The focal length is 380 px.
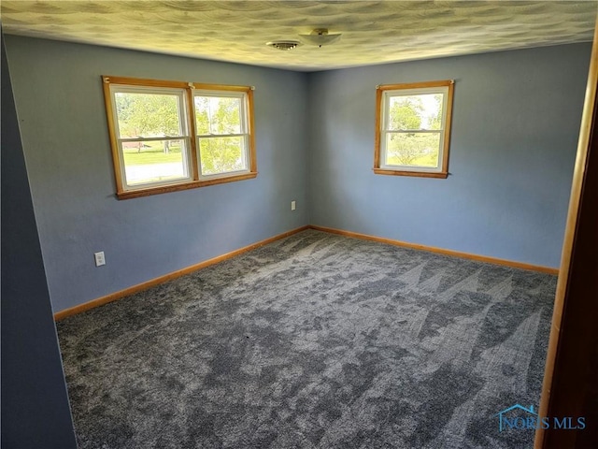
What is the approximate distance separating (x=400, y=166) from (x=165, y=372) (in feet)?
12.0

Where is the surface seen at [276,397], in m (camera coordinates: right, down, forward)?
(-0.14, 1.04, 2.27)

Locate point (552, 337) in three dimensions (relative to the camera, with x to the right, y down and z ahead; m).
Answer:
(0.48, 0.21, 0.70)

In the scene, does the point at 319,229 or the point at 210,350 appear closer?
the point at 210,350

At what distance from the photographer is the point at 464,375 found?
8.02ft

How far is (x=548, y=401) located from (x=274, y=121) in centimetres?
467

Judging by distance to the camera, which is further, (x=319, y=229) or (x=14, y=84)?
(x=319, y=229)

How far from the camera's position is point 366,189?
16.9 feet

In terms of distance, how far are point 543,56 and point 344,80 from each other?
7.39 feet

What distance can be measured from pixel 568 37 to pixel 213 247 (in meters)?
4.01

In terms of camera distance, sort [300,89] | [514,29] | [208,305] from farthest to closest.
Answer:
1. [300,89]
2. [208,305]
3. [514,29]

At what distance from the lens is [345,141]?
521cm

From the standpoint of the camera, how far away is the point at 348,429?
2018mm

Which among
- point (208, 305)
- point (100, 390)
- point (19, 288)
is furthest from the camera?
point (208, 305)

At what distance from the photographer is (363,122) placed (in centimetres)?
498

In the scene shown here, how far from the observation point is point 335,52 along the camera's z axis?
3.68 meters

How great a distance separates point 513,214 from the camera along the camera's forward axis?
4133 millimetres

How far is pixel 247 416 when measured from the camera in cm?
212

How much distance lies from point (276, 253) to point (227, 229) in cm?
70

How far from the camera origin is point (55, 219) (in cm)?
313

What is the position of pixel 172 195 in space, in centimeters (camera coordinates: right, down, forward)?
(-133, -30, 394)

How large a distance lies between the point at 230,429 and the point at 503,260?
358 cm

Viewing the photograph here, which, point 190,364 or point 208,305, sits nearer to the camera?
point 190,364
